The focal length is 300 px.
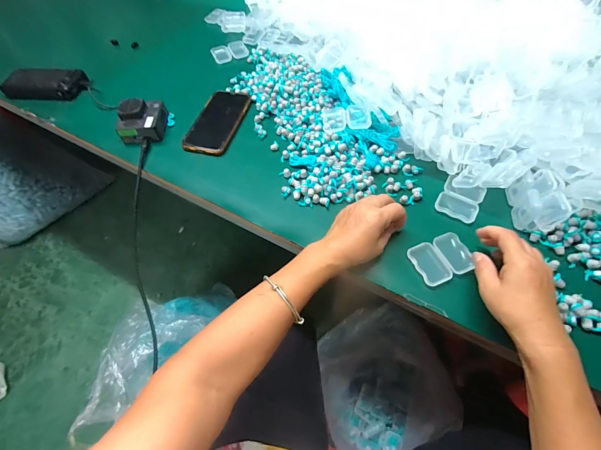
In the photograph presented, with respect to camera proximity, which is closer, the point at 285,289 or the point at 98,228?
the point at 285,289

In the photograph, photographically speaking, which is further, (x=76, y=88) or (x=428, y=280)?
(x=76, y=88)

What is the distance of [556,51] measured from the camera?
52.7cm

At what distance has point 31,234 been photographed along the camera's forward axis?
3.993 ft

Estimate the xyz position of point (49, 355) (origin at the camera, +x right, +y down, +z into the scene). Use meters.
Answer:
(-0.862, 0.447, 1.027)

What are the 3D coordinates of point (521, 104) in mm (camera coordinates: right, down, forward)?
(355, -194, 482)

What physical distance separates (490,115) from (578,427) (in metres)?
0.427

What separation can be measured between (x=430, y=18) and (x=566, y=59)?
9.75 inches

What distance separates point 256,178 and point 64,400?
1107 mm

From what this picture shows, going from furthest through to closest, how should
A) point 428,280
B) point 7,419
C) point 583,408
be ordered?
point 7,419 → point 428,280 → point 583,408

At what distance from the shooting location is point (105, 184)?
1.355m

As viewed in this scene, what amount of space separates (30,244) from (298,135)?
1.326 m

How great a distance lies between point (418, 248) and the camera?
0.394m

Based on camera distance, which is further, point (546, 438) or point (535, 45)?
point (535, 45)

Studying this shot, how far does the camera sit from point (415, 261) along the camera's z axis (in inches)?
15.22

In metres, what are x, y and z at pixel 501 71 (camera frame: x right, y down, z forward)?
(0.345, -0.263, 0.514)

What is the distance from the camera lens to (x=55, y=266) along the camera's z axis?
118.1cm

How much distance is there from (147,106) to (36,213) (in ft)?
3.124

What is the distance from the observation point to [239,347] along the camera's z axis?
0.285 m

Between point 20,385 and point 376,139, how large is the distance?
4.329 feet

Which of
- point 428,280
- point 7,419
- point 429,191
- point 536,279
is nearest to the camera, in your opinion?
point 536,279

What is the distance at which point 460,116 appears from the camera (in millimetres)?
489

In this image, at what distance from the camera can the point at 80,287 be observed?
1.133m
